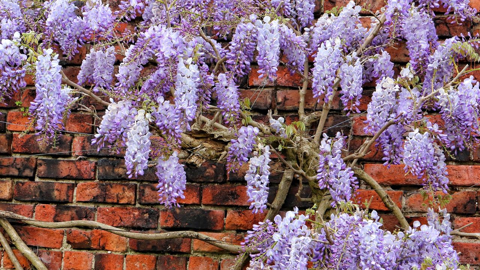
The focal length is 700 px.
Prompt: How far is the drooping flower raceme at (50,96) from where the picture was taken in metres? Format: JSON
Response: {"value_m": 2.13}

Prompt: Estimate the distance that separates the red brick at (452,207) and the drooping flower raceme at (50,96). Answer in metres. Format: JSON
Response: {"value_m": 1.40}

